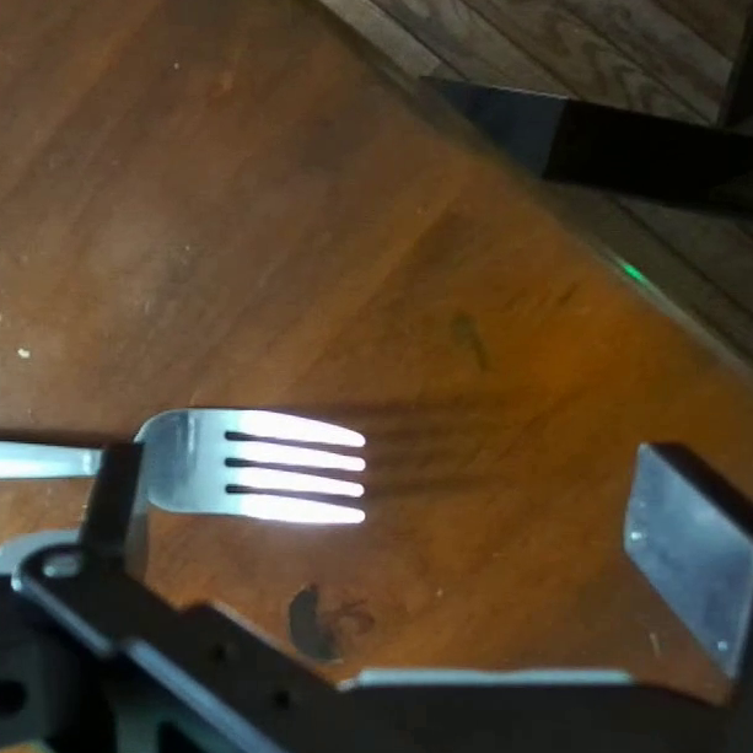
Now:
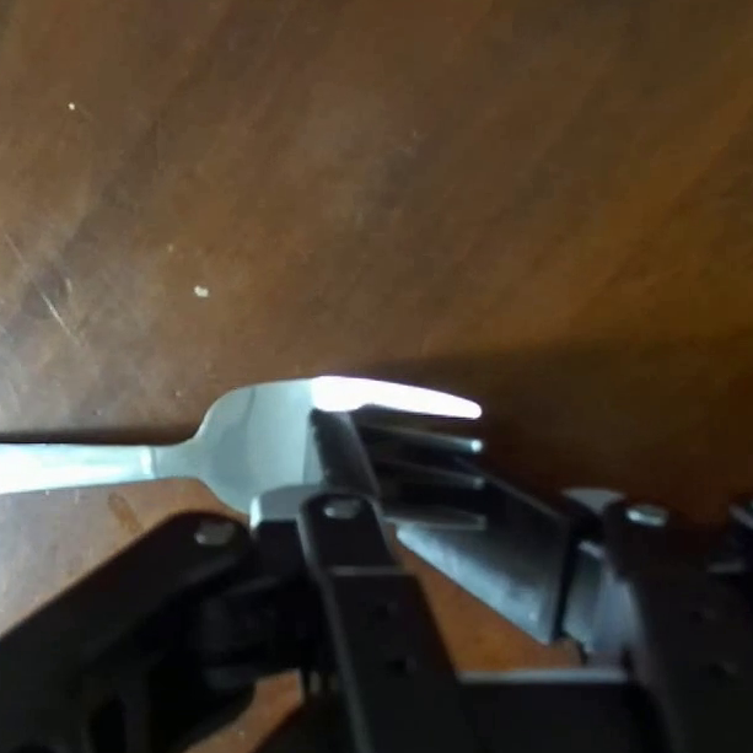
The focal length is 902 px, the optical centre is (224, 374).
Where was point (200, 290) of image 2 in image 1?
[23, 352]
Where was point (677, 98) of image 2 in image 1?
[358, 242]
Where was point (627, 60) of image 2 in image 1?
[328, 213]
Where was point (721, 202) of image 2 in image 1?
[384, 314]
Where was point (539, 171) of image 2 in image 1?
[271, 283]
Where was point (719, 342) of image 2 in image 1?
[381, 406]
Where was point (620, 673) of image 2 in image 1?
on the gripper
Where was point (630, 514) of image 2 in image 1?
on the gripper
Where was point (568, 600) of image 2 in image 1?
on the gripper
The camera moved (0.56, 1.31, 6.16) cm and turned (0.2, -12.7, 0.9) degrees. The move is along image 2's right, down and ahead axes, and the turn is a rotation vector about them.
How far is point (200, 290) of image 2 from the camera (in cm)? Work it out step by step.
In image 1: (23, 352)
Lens distortion: small
Without the rotation = (23, 352) rotated by (-0.2, 12.7, -0.9) degrees = (226, 357)
Parallax in y = 357 − 290 = 67 px
Pixels from centre = 357 − 374 = -17 px
Depth = (focal length × move down − pixels from centre × move ahead) / parallax = (902 × 1.31 − (-17) × 6.16) / 67 = (1181.62 − (-104.72)) / 67 = 1286.34 / 67 = 19.2 cm
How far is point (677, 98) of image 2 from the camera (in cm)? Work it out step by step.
In image 1: (358, 242)
Lens distortion: small
Without the rotation = (358, 242) rotated by (-0.2, 12.7, -0.9) degrees = (571, 234)
Parallax in y = 234 − 98 = 136 px
Pixels from centre = 234 − 374 = -140 px
Depth = (focal length × move down − pixels from centre × move ahead) / parallax = (902 × 1.31 − (-140) × 6.16) / 136 = (1181.62 − (-862.4)) / 136 = 2044.02 / 136 = 15.0 cm
